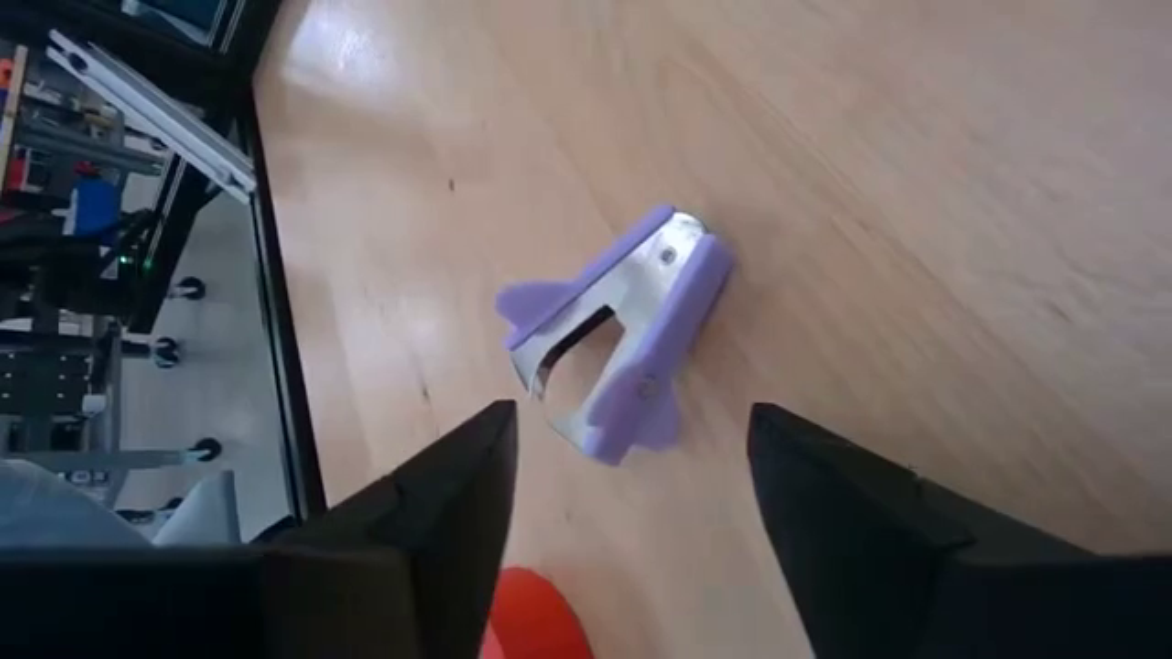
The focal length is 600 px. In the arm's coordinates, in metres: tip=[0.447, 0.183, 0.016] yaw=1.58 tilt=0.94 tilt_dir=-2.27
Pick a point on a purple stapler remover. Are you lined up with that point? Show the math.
Purple stapler remover: at (649, 286)
Going straight down, the gripper lands at: (720, 429)
Gap right in the picture ≈ -0.009 m
Gap up in the picture ≈ 0.031 m
Picture right, in the arm's axes = (cos(yaw), sin(yaw)) = (cos(1.58), sin(1.58)) = (-0.009, 1.000)
Picture up, in the arm's axes = (-sin(yaw), cos(yaw)) = (-1.000, -0.009)
Move = gap right × picture right + gap up × picture up = -0.009 × (-0.009, 1.000) + 0.031 × (-1.000, -0.009) = (-0.031, -0.009) m
Target = tip + move = (0.447, 0.183) + (-0.031, -0.009) = (0.416, 0.174) m
Distance to move = √((-0.031)² + (-0.009)²) = 0.032 m
Lined up (within 0.02 m)? 0.032 ≥ 0.02, so no
